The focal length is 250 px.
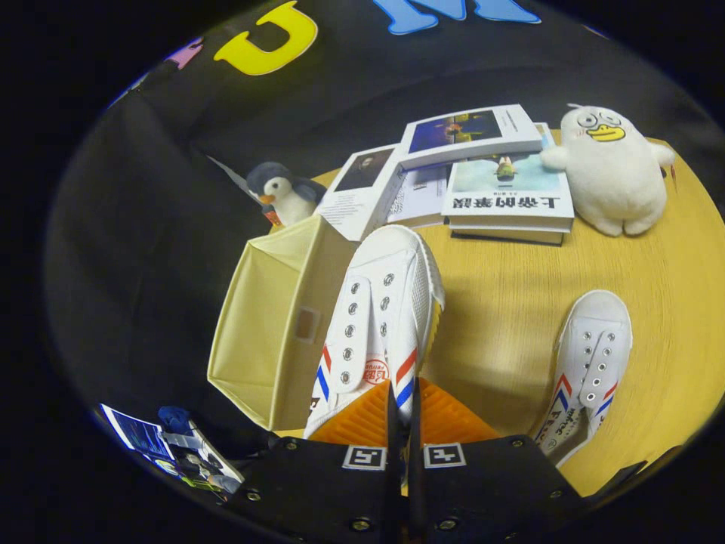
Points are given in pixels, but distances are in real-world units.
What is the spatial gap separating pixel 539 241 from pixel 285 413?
38.9cm

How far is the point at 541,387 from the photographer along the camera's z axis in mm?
200

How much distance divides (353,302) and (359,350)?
3.7 centimetres

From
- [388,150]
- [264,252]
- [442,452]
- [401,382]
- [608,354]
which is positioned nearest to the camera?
[442,452]

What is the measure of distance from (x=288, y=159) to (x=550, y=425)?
3.420 feet

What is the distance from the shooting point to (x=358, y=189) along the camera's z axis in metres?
0.46

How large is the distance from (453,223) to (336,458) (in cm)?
33.0

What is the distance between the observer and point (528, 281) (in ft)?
0.88

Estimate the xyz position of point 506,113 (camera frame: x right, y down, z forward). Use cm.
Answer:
(23.5, -33.3, 29.8)

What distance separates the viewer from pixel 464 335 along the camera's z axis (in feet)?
0.95

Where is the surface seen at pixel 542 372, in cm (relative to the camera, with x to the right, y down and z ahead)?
(20.3, 13.5, 20.8)

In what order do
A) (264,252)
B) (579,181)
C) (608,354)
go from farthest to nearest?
(264,252) → (579,181) → (608,354)

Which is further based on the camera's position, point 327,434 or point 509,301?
point 509,301

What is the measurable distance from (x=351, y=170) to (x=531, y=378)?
0.56 m

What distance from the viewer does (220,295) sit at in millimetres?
984

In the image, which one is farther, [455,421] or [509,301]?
[509,301]

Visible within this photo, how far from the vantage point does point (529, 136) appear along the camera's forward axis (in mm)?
248

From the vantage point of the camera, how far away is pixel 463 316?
0.30 meters

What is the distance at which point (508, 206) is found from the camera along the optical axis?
0.25 metres

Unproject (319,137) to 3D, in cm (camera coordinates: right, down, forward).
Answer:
(-15.7, -49.1, 68.3)

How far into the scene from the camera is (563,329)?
0.629 ft

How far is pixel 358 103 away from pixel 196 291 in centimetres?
99.5

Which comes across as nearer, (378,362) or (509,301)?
(378,362)
